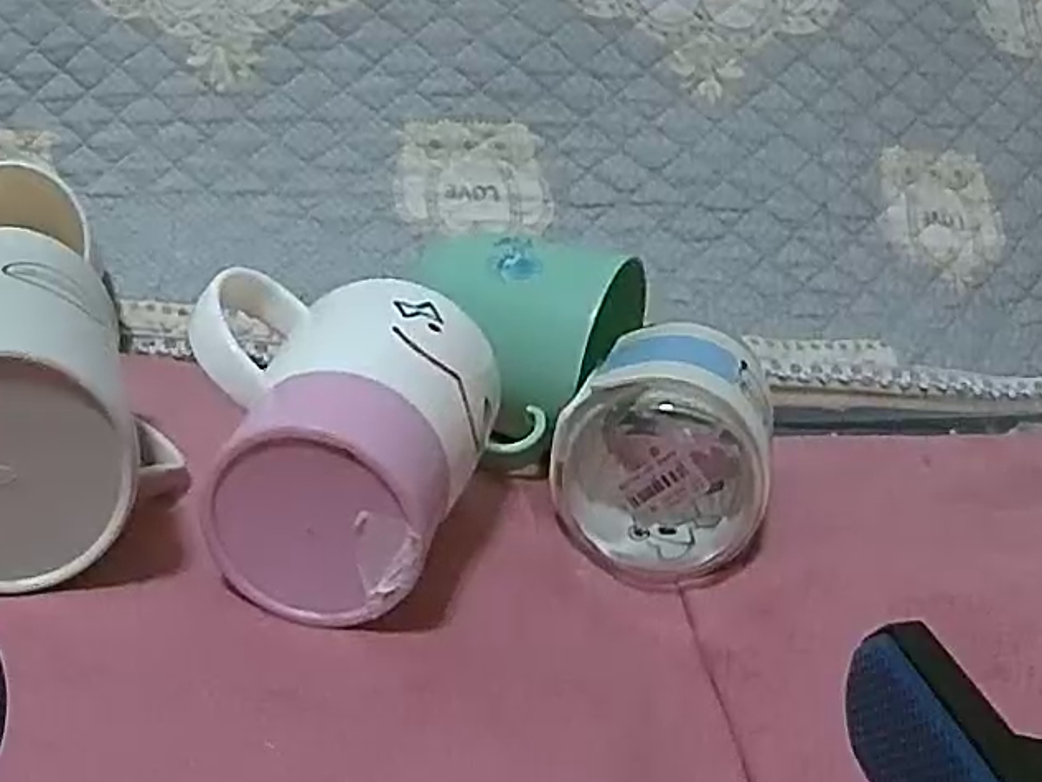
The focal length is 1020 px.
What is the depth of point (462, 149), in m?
0.586
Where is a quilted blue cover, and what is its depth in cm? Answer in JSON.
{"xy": [919, 117], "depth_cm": 58.0}
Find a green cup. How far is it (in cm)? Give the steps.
Location: (553, 304)
Edges: (531, 240), (531, 464)
Size in pixels = 464 - 240 = 224 px
Actual size ≈ 9.6 cm
Depth = focal length * actual size / size in pixels = 1020 * 9.6 / 224 = 43.7 cm
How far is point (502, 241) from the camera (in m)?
0.438
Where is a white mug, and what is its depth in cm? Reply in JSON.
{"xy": [12, 461], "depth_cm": 25.1}
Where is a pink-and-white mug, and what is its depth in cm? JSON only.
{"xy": [350, 454], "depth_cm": 26.6}
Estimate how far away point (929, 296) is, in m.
0.562
